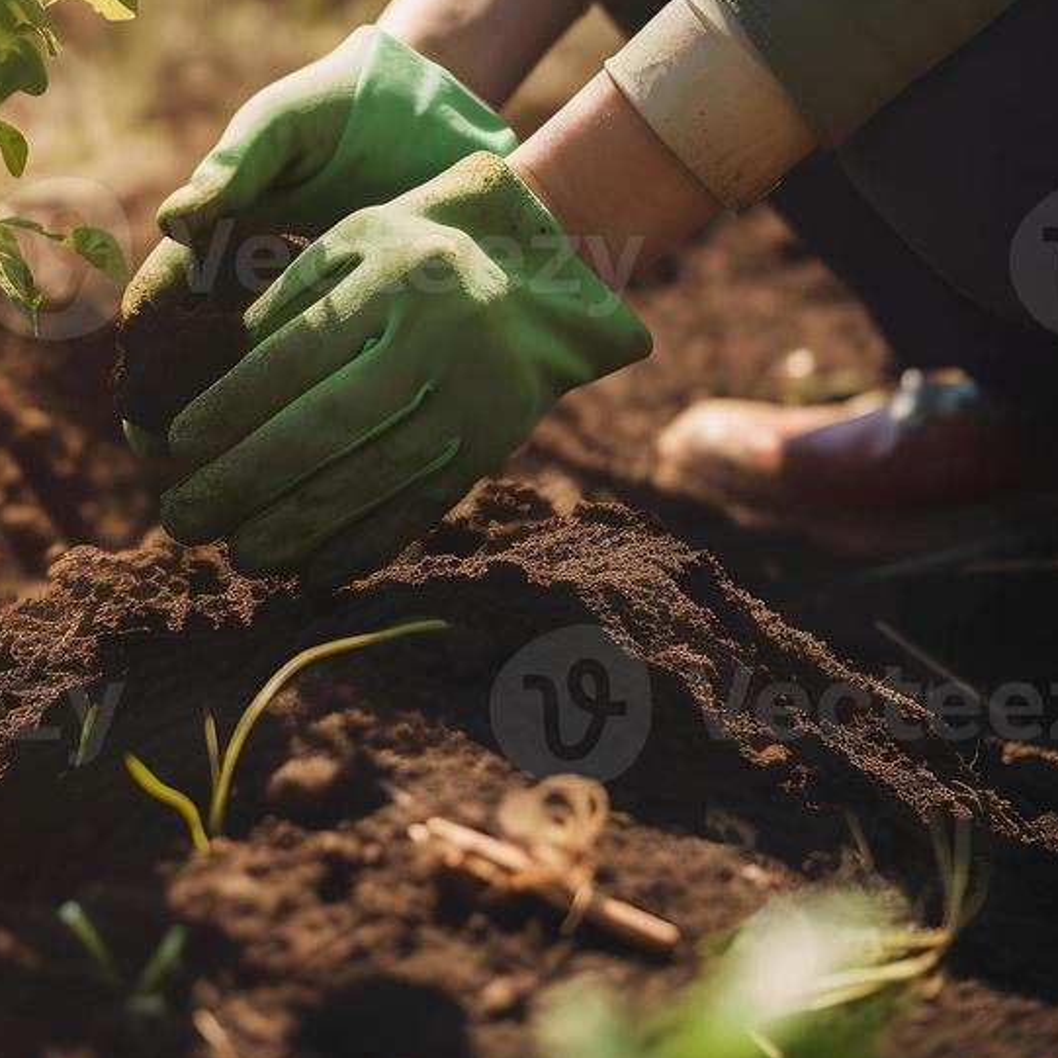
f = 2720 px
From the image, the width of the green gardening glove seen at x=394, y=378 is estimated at ten centimetres.
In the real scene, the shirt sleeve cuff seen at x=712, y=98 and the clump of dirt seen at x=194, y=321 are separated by twenty-one centimetres, point to point.
